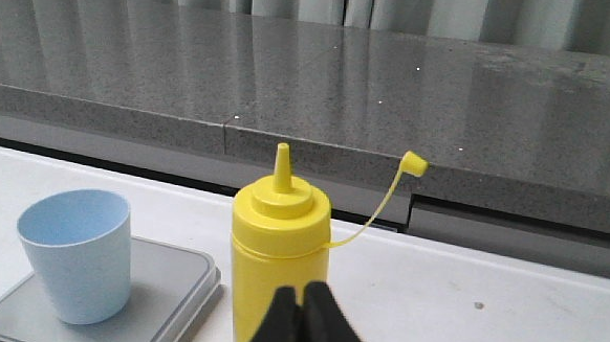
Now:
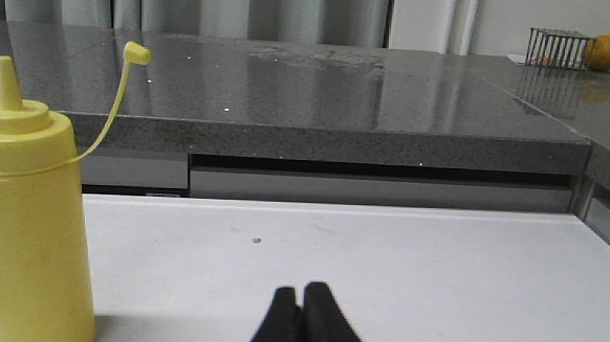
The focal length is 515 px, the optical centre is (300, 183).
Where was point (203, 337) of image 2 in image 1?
out of view
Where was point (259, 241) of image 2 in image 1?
[481, 306]
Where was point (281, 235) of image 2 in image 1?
[507, 304]
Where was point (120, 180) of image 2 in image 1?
[342, 206]
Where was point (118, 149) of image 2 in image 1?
[346, 179]
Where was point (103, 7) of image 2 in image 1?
[337, 4]
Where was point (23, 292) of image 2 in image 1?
out of view
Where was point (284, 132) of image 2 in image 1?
[527, 187]
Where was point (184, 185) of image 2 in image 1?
[403, 220]
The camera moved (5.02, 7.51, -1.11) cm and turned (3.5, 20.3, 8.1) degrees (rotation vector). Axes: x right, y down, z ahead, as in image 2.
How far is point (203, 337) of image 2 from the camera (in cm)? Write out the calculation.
Match in image 1: out of view, so can't triangulate
Depth by eye ≈ 38.4 cm
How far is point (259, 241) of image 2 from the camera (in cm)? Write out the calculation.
Match in image 1: (481, 306)
Lens distortion: small
With the camera's turn undone = (481, 306) rotated by (-3.5, -20.3, -8.1) degrees = (310, 318)
Disparity in y = 318 - 241 = 77 px
Pixels from centre = 318 - 183 = 135 px
Depth = (focal length * move down - pixels from centre * move ahead) / disparity = (515 * 7.51 - 135 * (-1.11)) / 77 = (3867.65 - (-149.85)) / 77 = 4017.5 / 77 = 52.2 cm
